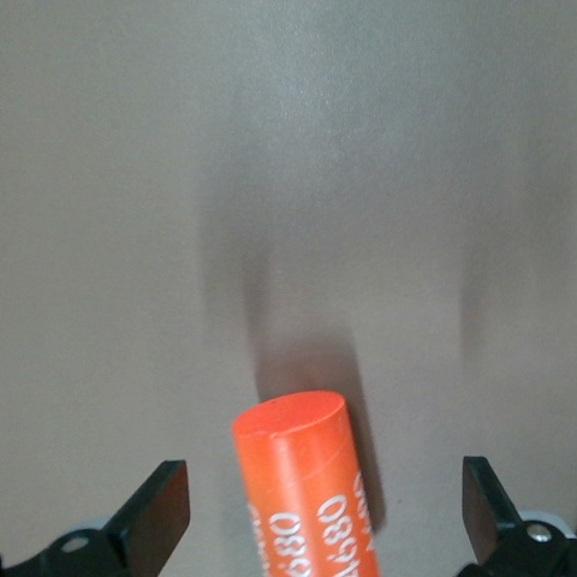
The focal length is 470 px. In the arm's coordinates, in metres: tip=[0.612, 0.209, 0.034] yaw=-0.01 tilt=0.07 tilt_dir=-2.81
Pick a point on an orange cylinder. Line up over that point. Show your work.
Orange cylinder: pixel (296, 451)
Where the gripper would land: (331, 458)
Error right in the picture ≈ -0.012 m
Error up in the picture ≈ 0.005 m
Picture right, in the arm's axes = (cos(yaw), sin(yaw)) = (cos(-0.01), sin(-0.01)) = (1.000, -0.010)
Picture up, in the arm's axes = (-sin(yaw), cos(yaw)) = (0.010, 1.000)
Move = error right · picture right + error up · picture up = -0.012 · (1.000, -0.010) + 0.005 · (0.010, 1.000) = (-0.012, 0.005) m
Goal = tip + move = (0.612, 0.209) + (-0.012, 0.005) = (0.600, 0.214) m
Distance to move = √((-0.012)² + 0.005²) = 0.013 m
Lined up already (within 0.02 m)? 0.013 < 0.02, so yes
